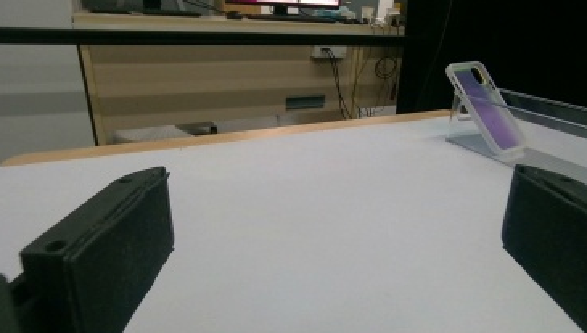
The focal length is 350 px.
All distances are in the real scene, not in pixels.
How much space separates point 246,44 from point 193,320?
1.049m

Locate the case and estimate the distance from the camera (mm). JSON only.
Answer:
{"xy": [486, 110], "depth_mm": 447}

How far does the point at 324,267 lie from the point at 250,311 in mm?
62

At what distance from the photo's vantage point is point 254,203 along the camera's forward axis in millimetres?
327

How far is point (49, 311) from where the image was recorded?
0.057 metres

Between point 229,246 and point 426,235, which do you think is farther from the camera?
point 426,235

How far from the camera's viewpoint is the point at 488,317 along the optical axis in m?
0.210

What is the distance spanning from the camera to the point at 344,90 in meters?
1.746

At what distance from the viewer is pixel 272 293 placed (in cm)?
22.3

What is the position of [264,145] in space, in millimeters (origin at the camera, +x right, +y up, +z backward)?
(-38, 28, -466)

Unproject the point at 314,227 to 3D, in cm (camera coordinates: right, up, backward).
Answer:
(1.8, -5.1, -29.3)

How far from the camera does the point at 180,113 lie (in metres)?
1.468

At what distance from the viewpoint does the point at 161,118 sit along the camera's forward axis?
1.444 metres

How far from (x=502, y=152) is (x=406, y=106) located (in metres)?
1.183

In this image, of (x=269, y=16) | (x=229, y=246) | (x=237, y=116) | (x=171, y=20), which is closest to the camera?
(x=229, y=246)

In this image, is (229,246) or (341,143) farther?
(341,143)

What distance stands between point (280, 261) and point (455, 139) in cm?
36.6

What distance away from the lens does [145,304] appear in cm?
21.1
